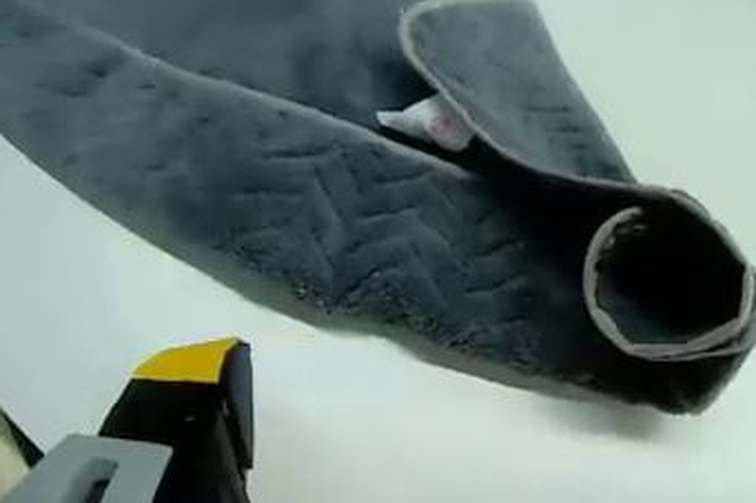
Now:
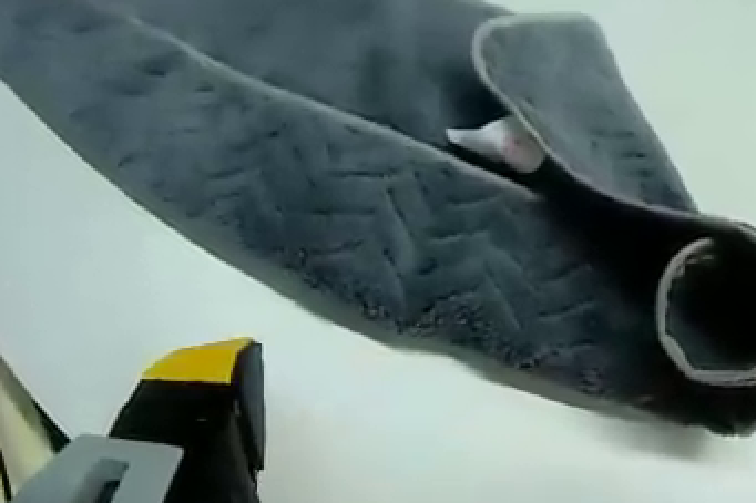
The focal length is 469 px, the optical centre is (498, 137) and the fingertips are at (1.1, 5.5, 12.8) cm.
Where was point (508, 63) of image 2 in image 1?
[437, 43]
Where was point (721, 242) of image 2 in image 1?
[651, 210]
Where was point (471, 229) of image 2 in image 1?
[397, 207]
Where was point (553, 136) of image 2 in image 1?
[482, 113]
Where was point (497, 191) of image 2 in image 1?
[426, 170]
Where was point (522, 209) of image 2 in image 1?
[452, 186]
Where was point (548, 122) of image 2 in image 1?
[478, 100]
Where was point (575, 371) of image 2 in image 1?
[506, 348]
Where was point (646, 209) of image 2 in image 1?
[574, 180]
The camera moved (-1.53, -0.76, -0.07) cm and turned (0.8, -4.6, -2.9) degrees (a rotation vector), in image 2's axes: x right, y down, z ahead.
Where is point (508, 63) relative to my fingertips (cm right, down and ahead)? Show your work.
Same point in image 1: (437, 43)
Lens distortion: small
Without the rotation = (437, 43) rotated by (-0.8, 4.6, 2.9) degrees = (480, 48)
Parallax in x = 480 − 508 = -28 px
Pixels from centre = 480 − 498 = -18 px
Depth = (focal length × move right − pixels from centre × move ahead) / parallax = (469 × (-1.53) − (-18) × (-0.07)) / (-28) = (-717.57 − 1.26) / (-28) = -718.83 / (-28) = 25.7 cm
Right of the camera = (x − centre x) × depth / focal length = (508 − 498) × 25.7 / 469 = 0.5 cm
Down from the camera = (y − centre y) × depth / focal length = (63 − 137) × 25.7 / 469 = -4.1 cm
Offset = (right, down, depth) − fingertips = (0.5, -4.1, 25.7) − (1.1, 5.5, 12.8) = (-0.6, -9.6, 12.9) cm
Would the fingertips close on that exact spot? no
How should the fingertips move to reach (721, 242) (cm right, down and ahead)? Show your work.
Same point in image 1: (651, 210)
Lens distortion: too large to triangulate
Estimated depth ≈ 15.1 cm
Right of the camera ≈ 8.0 cm
Down from the camera ≈ 3.8 cm
Offset = (right, down, depth) − fingertips = (8.0, 3.8, 15.1) − (1.1, 5.5, 12.8) = (6.9, -1.7, 2.3) cm
Would the fingertips close on that exact spot? no
